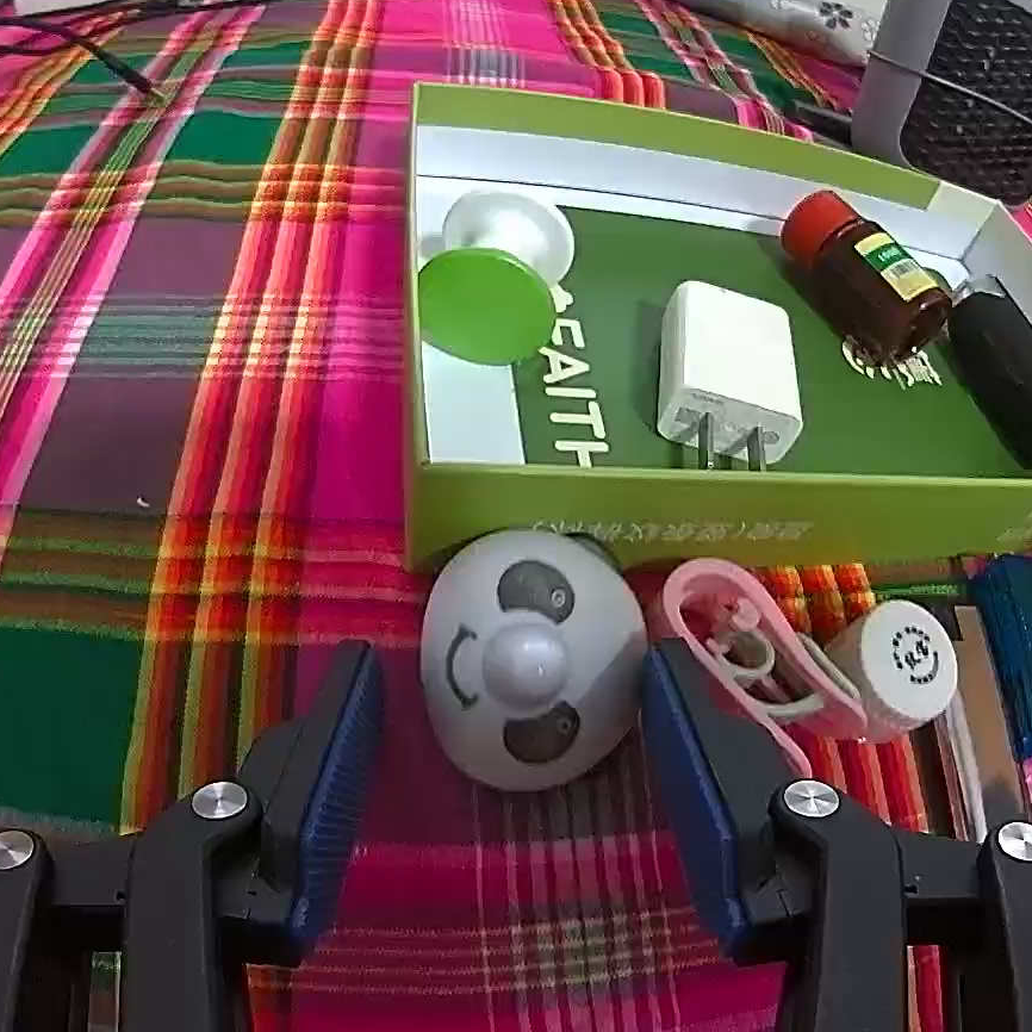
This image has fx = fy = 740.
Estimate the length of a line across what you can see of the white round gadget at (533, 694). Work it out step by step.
True span ≈ 4.4 cm
Opposite edges: (533, 532), (533, 789)
Apparent span = 789 - 532 = 257 px
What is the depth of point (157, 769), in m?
0.110
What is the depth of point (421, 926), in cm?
10.3
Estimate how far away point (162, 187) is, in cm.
20.4
